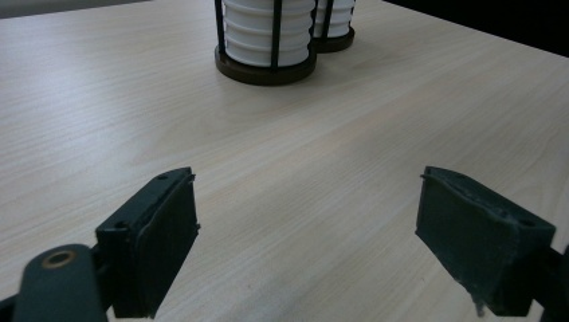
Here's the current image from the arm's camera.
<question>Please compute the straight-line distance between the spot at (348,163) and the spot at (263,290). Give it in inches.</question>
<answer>4.2</answer>
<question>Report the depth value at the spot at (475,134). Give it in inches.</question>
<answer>9.6</answer>
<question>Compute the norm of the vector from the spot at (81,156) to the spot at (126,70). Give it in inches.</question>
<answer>4.9</answer>
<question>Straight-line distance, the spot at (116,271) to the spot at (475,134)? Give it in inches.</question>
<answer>10.7</answer>
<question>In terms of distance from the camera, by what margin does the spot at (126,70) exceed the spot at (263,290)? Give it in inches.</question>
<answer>5.8</answer>
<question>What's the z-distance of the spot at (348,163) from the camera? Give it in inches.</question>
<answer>8.2</answer>
